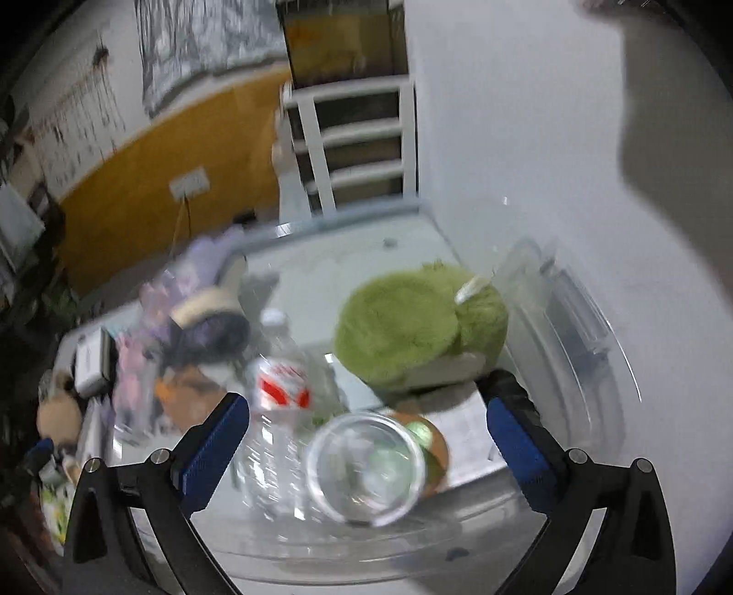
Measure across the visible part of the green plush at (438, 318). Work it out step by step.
Physical size ≈ 15.6 cm
Edge pixels: (334, 338), (505, 306)
Size in the image = √((505 - 334)² + (338 - 306)²) = 174 px
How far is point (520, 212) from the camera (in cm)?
25.7
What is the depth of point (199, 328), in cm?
34.1
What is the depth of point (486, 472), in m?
0.23
